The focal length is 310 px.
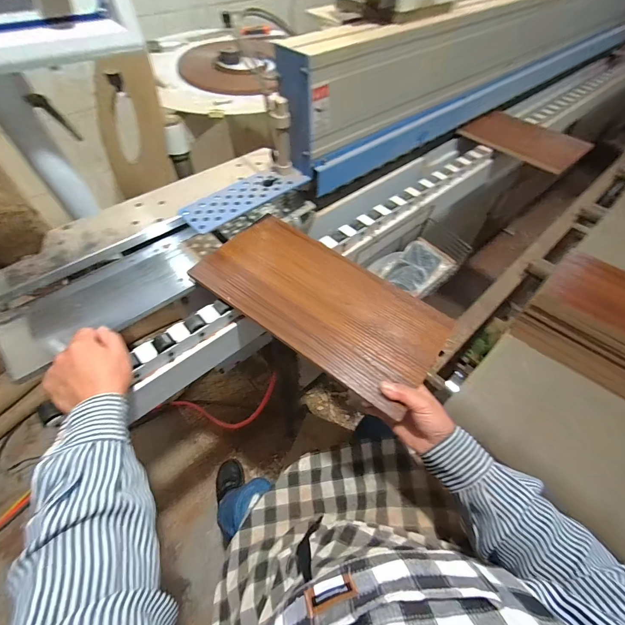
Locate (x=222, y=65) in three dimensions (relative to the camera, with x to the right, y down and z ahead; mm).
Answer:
(-303, -837, 1107)

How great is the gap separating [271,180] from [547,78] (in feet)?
4.20

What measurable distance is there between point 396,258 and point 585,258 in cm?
43.9

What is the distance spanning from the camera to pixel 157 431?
122.7 centimetres

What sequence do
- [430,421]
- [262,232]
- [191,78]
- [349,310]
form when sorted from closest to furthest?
[430,421] < [349,310] < [262,232] < [191,78]

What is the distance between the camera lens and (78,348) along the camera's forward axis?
15.10 inches

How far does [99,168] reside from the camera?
1.76 meters

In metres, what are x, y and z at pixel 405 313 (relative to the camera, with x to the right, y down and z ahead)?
(0.144, 0.002, 0.481)

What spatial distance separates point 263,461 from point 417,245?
3.305 feet

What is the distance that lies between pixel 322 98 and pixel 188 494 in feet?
4.12

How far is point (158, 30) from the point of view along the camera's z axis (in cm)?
210.4

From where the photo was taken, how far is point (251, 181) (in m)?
0.58

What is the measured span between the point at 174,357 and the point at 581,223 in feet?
4.75

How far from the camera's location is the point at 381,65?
569 mm

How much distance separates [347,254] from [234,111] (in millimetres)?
672

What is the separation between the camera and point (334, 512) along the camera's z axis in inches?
22.56

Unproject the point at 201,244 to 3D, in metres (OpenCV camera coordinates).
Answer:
(-0.198, -0.121, 0.572)

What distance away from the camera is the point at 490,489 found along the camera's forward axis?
13.86 inches

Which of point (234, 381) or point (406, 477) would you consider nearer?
point (406, 477)

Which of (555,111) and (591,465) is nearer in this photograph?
(591,465)

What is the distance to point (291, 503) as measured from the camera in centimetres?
59.8

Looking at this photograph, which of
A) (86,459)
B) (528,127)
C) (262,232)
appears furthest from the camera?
(528,127)

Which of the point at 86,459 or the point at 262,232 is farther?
the point at 262,232
